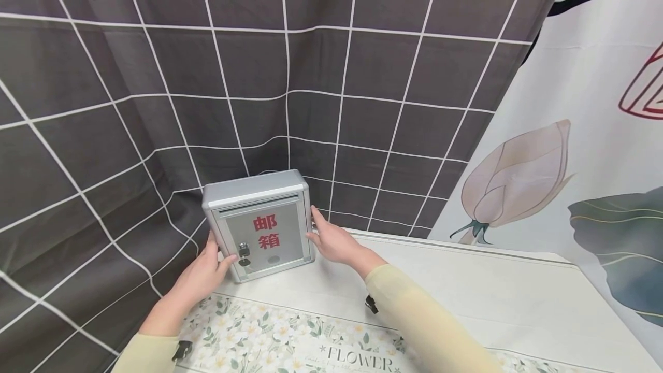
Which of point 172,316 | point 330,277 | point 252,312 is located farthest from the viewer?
point 330,277

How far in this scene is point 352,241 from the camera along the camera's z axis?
50.8 centimetres

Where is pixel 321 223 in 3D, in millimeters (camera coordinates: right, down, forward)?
(-14, 93, 541)

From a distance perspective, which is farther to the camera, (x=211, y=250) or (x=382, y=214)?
(x=382, y=214)

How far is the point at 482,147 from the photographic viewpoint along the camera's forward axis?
536mm

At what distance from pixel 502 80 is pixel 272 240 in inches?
23.13

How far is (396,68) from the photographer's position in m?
0.46

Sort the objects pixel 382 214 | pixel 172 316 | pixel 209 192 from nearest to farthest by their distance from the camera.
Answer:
pixel 172 316, pixel 209 192, pixel 382 214

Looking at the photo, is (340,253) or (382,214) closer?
(340,253)

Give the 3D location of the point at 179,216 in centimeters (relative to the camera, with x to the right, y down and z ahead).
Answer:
(-37.0, 8.4, 60.7)

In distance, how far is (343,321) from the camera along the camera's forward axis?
0.53 meters

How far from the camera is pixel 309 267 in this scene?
0.66 metres

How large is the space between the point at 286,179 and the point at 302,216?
0.11 metres

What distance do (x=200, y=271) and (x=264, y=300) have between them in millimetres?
185

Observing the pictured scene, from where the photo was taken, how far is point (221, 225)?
49.6 cm

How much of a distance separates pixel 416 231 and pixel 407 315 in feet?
1.23

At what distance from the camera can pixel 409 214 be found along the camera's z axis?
688 mm

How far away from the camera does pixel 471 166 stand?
0.57 metres

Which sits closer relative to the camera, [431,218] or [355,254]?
[355,254]

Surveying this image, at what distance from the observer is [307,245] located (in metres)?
0.63

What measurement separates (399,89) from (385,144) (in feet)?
0.44

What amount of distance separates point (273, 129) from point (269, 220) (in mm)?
238

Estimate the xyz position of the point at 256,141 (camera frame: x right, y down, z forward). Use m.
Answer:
(-0.169, -0.117, 0.574)
